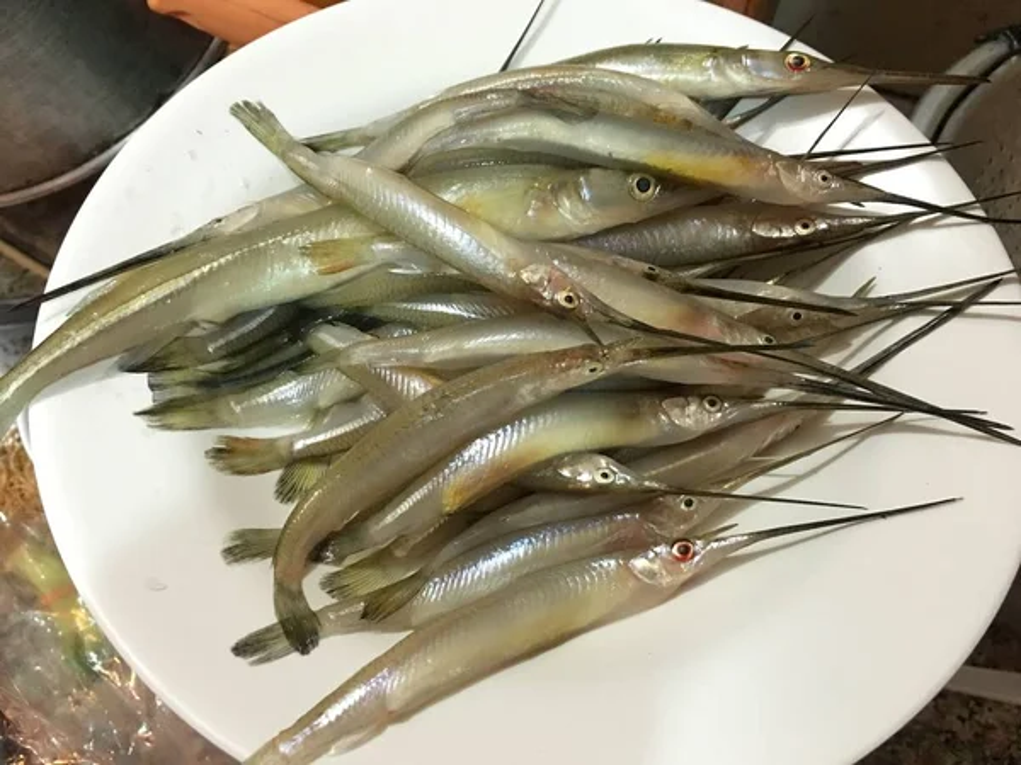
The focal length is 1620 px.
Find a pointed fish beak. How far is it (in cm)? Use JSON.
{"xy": [785, 531], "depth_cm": 41.2}
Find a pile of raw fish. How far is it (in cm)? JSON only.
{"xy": [518, 351], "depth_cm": 43.0}
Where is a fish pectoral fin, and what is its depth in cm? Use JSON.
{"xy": [337, 254], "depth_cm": 44.2}
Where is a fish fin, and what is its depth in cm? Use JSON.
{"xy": [182, 413], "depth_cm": 44.7}
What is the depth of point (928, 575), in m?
0.402
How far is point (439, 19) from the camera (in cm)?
49.4
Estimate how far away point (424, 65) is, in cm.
49.2
